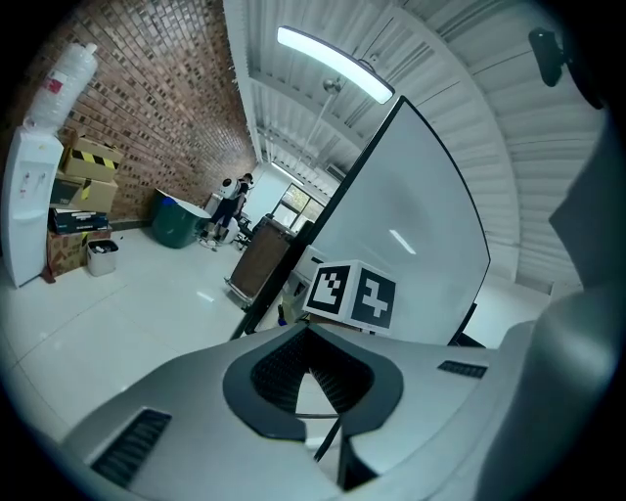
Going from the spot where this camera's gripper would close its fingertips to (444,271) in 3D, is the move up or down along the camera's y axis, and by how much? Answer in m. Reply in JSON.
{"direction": "down", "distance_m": 0.057}

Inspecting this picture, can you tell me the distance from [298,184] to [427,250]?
14.820 ft

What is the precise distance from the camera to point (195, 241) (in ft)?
7.489

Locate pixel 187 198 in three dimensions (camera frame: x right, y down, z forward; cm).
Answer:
(-226.6, -88.0, 217.4)

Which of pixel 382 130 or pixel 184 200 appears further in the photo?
pixel 184 200

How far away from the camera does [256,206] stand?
174.36 inches

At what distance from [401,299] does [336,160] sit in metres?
3.275

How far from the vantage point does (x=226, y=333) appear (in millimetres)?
1181

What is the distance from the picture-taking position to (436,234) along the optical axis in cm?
45.6

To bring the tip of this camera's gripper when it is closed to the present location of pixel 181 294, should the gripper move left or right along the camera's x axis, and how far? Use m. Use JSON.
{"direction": "left", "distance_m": 1.326}

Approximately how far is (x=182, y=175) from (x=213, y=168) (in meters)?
0.872

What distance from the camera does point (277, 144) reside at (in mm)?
3134

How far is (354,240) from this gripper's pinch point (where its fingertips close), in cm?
28.7

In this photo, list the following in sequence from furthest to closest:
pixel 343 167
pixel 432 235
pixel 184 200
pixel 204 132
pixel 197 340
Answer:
pixel 343 167 → pixel 184 200 → pixel 204 132 → pixel 197 340 → pixel 432 235

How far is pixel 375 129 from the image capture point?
1.659 m

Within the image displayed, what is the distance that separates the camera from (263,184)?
14.165 feet

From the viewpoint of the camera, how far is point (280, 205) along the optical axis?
4513 millimetres

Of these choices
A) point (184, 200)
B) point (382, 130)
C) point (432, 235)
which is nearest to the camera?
point (382, 130)

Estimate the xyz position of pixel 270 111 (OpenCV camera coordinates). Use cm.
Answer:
(-82.9, -278.4, 235.0)

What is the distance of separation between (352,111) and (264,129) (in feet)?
7.846

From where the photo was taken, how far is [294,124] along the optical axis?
8.169 ft

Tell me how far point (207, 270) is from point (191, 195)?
1.563 m

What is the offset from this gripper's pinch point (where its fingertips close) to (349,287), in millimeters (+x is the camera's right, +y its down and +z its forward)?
(31, -12, 31)

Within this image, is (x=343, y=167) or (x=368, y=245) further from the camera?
(x=343, y=167)

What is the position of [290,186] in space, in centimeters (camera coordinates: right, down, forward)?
(-62.1, -187.5, 442.5)

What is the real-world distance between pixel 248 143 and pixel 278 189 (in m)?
1.629

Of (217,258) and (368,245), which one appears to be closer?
(368,245)
